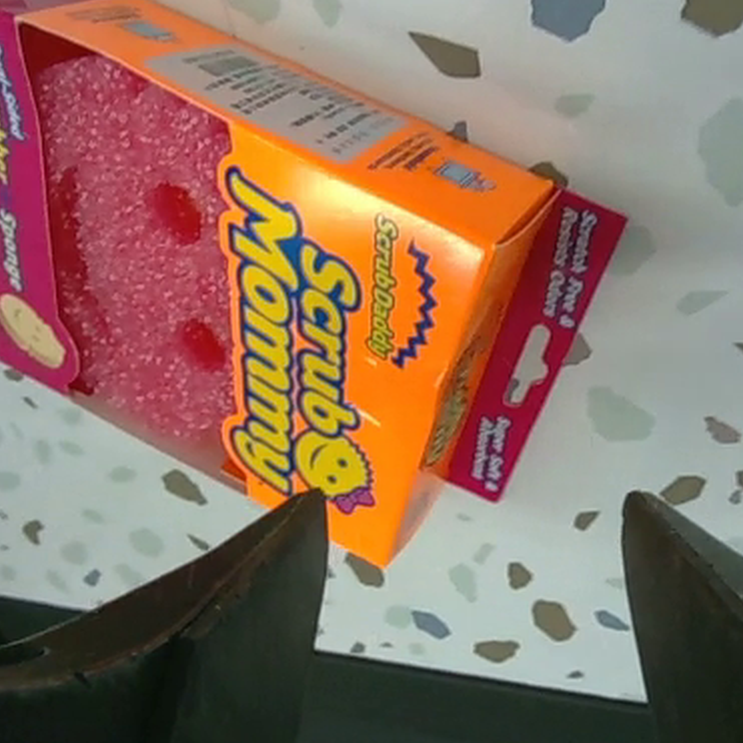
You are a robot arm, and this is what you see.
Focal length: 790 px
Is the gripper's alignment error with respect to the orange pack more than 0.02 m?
Yes

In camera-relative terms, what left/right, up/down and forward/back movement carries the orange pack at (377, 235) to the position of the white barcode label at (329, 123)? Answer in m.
0.012 left, 0.027 up, 0.011 forward

